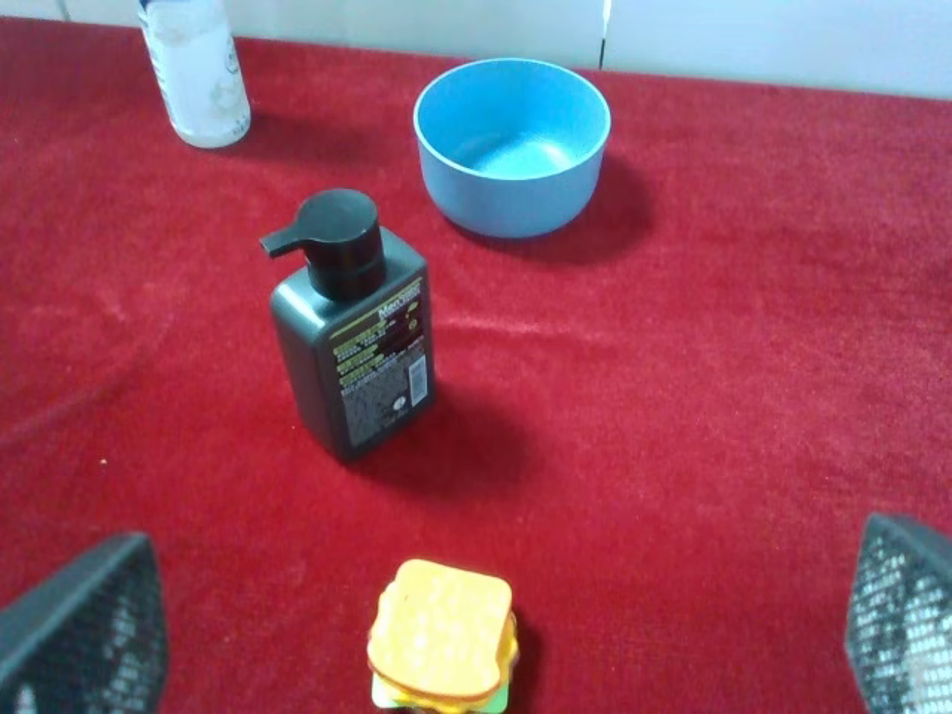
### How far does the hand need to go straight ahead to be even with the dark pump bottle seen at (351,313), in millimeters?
That'd be 243 millimeters.

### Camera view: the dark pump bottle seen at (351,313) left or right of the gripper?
It's left for the dark pump bottle seen at (351,313).

